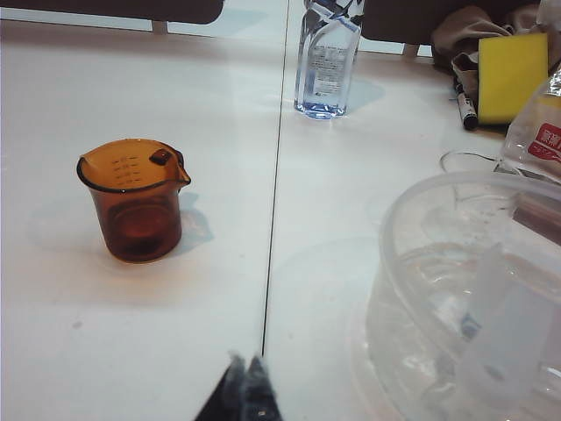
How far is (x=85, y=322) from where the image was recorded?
0.739 ft

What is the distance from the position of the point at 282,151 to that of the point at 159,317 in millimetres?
209

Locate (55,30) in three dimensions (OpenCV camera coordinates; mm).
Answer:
(-348, -271, 605)

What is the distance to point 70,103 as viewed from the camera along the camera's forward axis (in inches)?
16.90

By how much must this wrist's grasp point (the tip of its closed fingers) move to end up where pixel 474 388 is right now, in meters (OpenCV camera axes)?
(0.068, 0.019, 0.030)

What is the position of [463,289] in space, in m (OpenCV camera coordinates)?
(0.109, 0.049, 0.245)

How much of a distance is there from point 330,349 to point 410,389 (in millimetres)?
46

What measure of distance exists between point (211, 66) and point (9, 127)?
0.851 ft

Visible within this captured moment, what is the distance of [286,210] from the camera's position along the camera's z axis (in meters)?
0.317

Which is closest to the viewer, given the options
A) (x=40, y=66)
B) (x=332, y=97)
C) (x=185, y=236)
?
(x=185, y=236)

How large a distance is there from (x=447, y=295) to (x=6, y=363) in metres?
0.245

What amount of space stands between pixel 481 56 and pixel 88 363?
0.485 meters

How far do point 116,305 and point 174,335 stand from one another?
0.042 m

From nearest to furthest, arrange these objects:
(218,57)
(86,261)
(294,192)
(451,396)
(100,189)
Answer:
(451,396)
(100,189)
(86,261)
(294,192)
(218,57)

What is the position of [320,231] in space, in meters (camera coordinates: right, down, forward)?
(0.026, 0.016, 0.301)

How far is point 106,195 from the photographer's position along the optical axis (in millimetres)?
222

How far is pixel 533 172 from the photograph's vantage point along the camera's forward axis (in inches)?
13.68

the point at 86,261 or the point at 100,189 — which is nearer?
the point at 100,189

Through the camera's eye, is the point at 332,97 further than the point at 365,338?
Yes

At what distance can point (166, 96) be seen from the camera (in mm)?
460

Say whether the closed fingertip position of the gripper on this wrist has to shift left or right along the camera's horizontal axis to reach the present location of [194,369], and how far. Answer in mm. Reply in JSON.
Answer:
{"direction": "left", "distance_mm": 39}

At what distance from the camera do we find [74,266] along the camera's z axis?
0.839 feet

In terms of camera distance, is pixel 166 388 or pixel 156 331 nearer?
pixel 166 388

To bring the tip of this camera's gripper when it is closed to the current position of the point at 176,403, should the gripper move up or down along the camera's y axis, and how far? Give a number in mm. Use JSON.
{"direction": "down", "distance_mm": 57}

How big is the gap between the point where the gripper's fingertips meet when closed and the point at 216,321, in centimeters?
14.2

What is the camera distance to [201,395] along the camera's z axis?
198mm

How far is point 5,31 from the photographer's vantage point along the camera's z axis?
0.589 m
